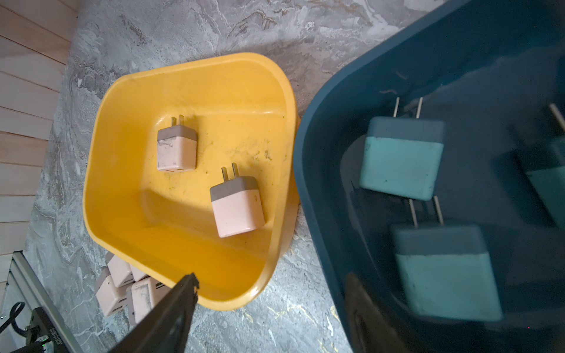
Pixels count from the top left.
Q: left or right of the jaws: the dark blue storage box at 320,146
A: Right
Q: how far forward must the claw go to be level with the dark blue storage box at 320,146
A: 6.7 cm
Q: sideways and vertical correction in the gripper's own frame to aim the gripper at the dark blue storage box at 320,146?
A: Right by 3.0 cm, up by 4.4 cm
